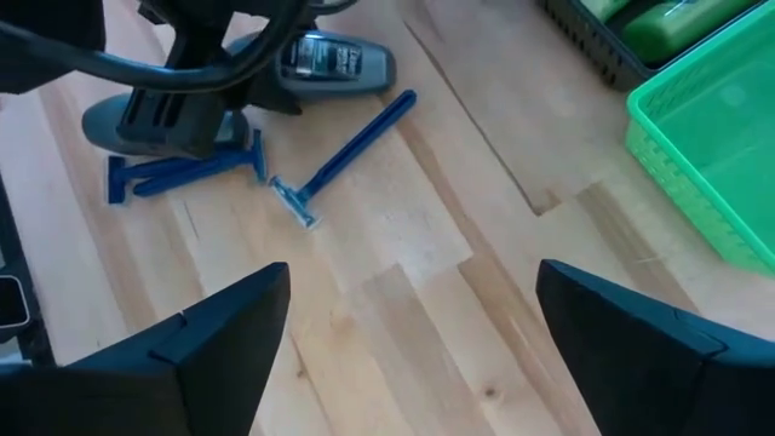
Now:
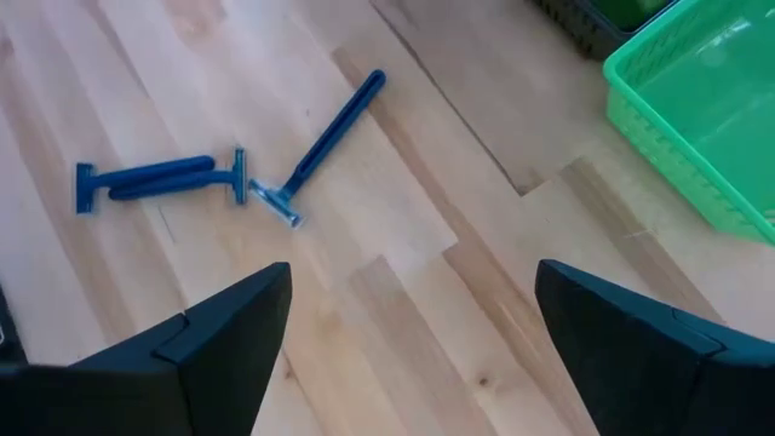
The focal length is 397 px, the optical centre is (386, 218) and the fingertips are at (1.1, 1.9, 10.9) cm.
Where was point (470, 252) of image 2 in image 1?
[484, 267]
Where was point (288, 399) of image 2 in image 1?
[300, 398]
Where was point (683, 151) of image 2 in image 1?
[699, 186]
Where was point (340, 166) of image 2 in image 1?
[363, 174]
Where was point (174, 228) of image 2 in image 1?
[198, 223]
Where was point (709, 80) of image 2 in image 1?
[726, 117]
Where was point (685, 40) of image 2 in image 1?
[706, 78]
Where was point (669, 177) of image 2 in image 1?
[683, 209]
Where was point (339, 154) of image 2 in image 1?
[362, 163]
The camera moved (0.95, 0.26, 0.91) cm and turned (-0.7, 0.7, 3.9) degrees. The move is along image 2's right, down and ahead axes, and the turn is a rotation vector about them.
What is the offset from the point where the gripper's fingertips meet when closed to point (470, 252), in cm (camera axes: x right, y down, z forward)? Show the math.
Match in image 1: (484, 267)
Lens distortion: small
Corrected for the turn = (484, 267) rotated by (0.7, -0.7, -3.9) degrees = (482, 255)
Shift in x = 482 - 470 = 12 px
Pixels from centre = 482 - 386 = 96 px
Depth = (focal length · move right - pixels from centre · move ahead) / shift = (397 · 0.95 - 96 · 0.91) / 12 = (377.15 - 87.36) / 12 = 289.79 / 12 = 24.1 cm
Right of the camera = (x - centre x) · depth / focal length = (470 - 386) · 24.1 / 397 = 5.1 cm
Down from the camera = (y - centre y) · depth / focal length = (252 - 218) · 24.1 / 397 = 2.1 cm
Offset = (right, down, depth) - fingertips = (5.1, 2.1, 24.1) - (1.1, 1.9, 10.9) = (4.0, 0.2, 13.2) cm
Would closing now pinch that exact spot? no
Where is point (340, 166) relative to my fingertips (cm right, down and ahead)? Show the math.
Match in image 1: (363, 174)
Lens distortion: small
Corrected for the turn = (363, 174) rotated by (0.7, -0.7, -3.9) degrees = (355, 171)
Shift in x = 355 - 340 = 15 px
Pixels from centre = 355 - 386 = -31 px
Depth = (focal length · move right - pixels from centre · move ahead) / shift = (397 · 0.95 - (-31) · 0.91) / 15 = (377.15 - (-28.21)) / 15 = 405.36 / 15 = 27.0 cm
Right of the camera = (x - centre x) · depth / focal length = (340 - 386) · 27.0 / 397 = -3.1 cm
Down from the camera = (y - centre y) · depth / focal length = (166 - 218) · 27.0 / 397 = -3.5 cm
Offset = (right, down, depth) - fingertips = (-3.1, -3.5, 27.0) - (1.1, 1.9, 10.9) = (-4.2, -5.4, 16.1) cm
Would closing now pinch that exact spot? no
